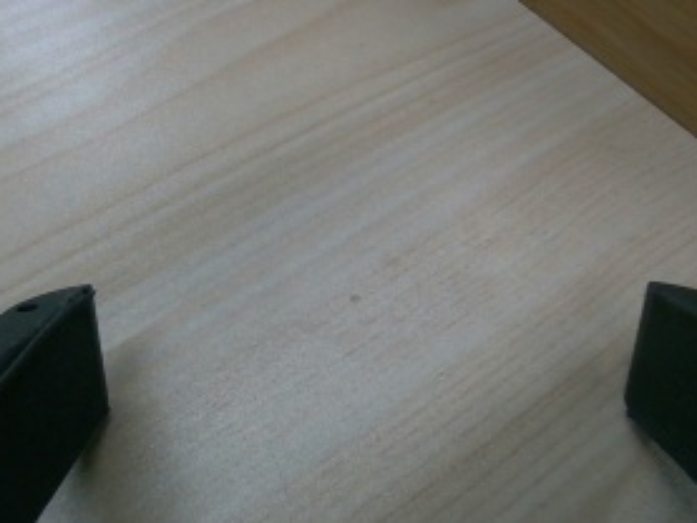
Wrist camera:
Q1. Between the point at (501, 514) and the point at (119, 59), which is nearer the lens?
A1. The point at (501, 514).

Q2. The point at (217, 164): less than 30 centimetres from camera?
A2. Yes.

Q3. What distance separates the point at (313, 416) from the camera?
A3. Around 10.0 centimetres.

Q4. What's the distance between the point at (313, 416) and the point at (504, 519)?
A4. Around 3.7 centimetres.

